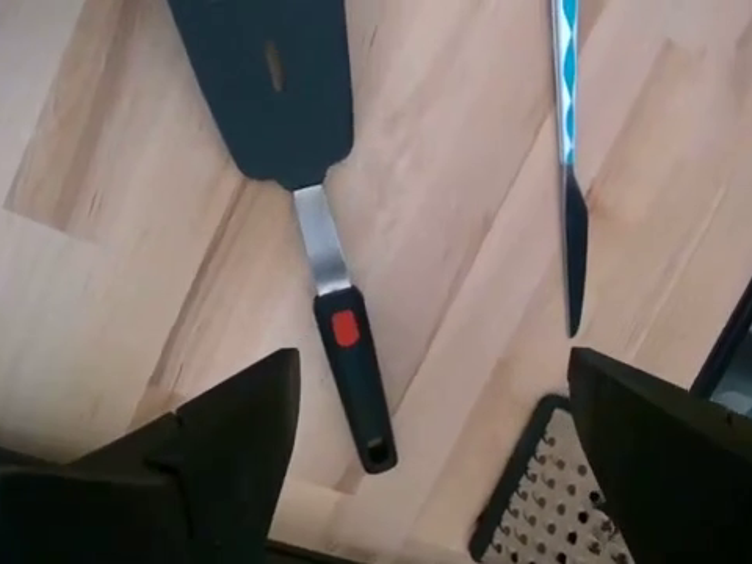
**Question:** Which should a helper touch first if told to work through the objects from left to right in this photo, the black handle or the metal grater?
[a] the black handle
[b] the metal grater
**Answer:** a

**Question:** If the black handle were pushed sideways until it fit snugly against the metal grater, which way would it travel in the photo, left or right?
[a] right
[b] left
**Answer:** a

